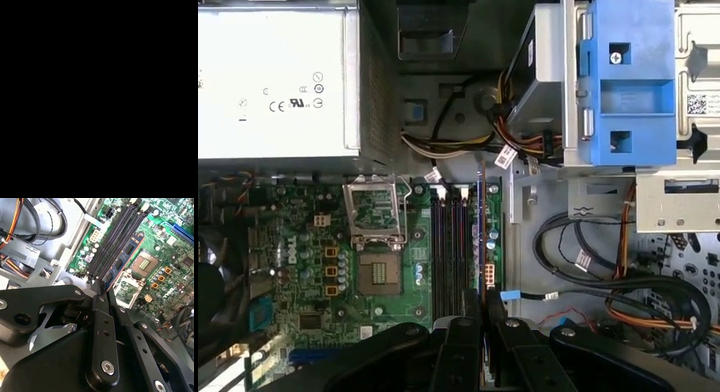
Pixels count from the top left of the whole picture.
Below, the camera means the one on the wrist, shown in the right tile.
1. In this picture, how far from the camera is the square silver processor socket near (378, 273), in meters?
Close to 0.309m.
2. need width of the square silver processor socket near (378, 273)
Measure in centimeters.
About 4.1cm across.
